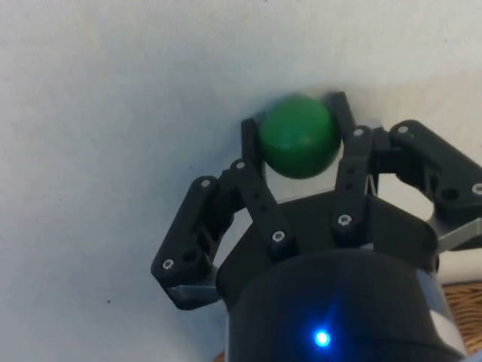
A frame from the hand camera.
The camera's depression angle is 50°.
